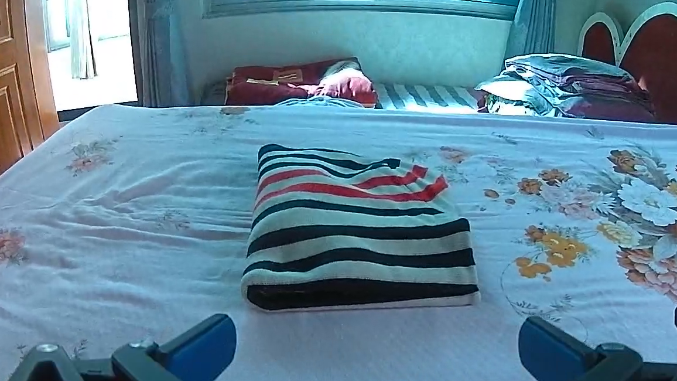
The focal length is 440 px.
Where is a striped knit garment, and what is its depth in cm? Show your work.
Pixel: (348, 229)
Endpoints: (252, 227), (469, 227)
Apparent size = 469 - 252 = 217 px
Actual size ≈ 21.7 cm
Distance = focal length · actual size / apparent size = 440 · 21.7 / 217 = 44.0 cm
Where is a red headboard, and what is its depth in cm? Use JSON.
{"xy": [670, 54], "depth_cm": 144.9}
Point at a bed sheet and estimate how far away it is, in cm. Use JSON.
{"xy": [118, 229], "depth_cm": 45.5}
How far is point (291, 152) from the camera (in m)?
0.573
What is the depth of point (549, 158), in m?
0.722
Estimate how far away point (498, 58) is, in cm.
219.6
